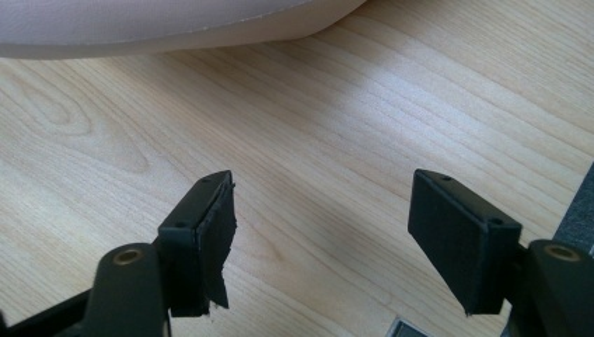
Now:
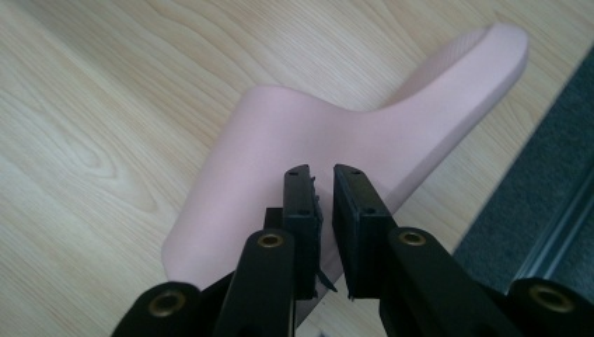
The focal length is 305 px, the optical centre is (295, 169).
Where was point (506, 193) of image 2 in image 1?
hidden
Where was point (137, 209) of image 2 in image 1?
[124, 172]
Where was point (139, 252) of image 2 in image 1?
[131, 227]
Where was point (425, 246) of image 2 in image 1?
on the gripper
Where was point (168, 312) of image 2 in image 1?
on the gripper
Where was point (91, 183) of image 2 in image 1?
[62, 144]
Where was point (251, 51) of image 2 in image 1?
out of view
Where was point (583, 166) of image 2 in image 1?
out of view
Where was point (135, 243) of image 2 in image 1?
[125, 217]
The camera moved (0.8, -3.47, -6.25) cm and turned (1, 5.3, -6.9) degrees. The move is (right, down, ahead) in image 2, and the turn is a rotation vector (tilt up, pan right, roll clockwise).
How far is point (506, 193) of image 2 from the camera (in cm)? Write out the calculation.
In image 1: hidden, so can't triangulate
Estimated depth ≈ 94.6 cm
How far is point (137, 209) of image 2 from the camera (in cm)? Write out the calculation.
In image 1: (124, 172)
Lens distortion: small
Corrected for the turn = (124, 172) rotated by (-1, -5.3, 6.9) degrees = (86, 154)
Disparity in y = 154 - 209 = -55 px
Pixels from centre = 154 - 169 = -15 px
Depth = (focal length * move down - pixels from centre * move ahead) / disparity = (305 * (-3.47) - (-15) * (-6.25)) / (-55) = (-1058.35 - 93.75) / (-55) = -1152.1 / (-55) = 20.9 cm
